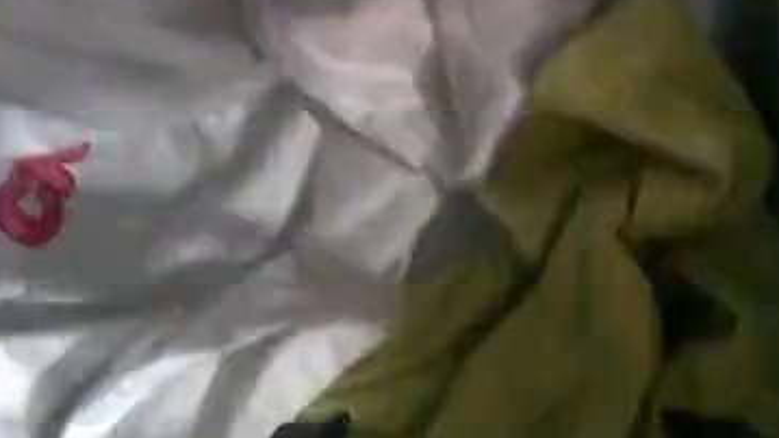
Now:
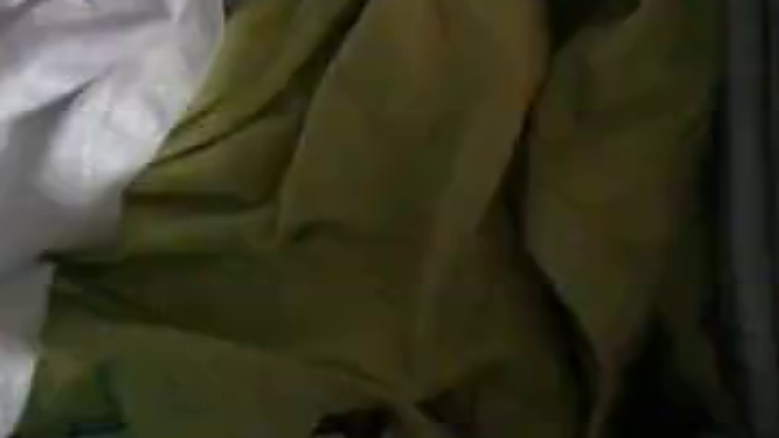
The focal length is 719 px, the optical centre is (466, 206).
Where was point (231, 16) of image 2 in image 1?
[407, 289]
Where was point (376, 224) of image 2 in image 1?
out of view
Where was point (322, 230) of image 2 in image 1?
out of view
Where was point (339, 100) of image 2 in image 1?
[487, 369]
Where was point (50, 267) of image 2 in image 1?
out of view
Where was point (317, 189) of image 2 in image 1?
out of view
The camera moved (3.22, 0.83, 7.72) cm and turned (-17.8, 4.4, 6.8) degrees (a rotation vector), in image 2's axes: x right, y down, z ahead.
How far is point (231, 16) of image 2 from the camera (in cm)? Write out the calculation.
Match in image 1: (407, 289)
Lens distortion: small
With the camera's turn undone = (407, 289) rotated by (17.8, -4.4, -6.8) degrees = (347, 74)
Disparity in x = 347 - 231 = 116 px
Pixels from centre = 347 - 466 = -119 px
Depth = (focal length * move right - pixels from centre * move ahead) / disparity = (719 * 3.22 - (-119) * 7.72) / 116 = (2315.18 - (-918.68)) / 116 = 3233.86 / 116 = 27.9 cm
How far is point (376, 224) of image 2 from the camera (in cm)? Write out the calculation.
Match in image 1: out of view, so can't triangulate
Depth by eye ≈ 26.3 cm
